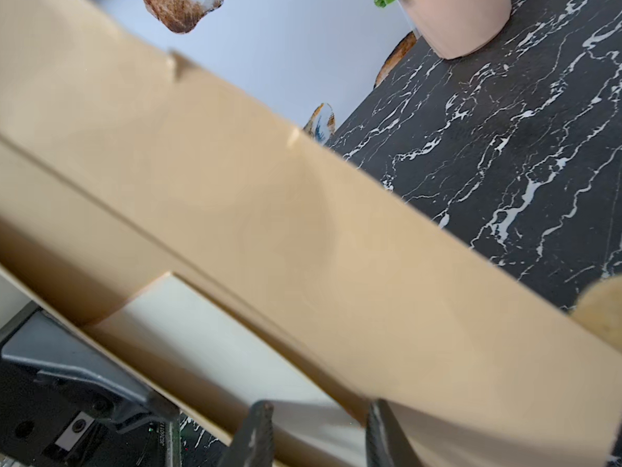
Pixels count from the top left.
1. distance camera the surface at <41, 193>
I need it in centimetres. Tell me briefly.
6.6 cm or so.
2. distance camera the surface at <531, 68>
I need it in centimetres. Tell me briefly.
37.4 cm or so.
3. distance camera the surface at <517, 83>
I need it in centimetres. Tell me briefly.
37.7 cm or so.
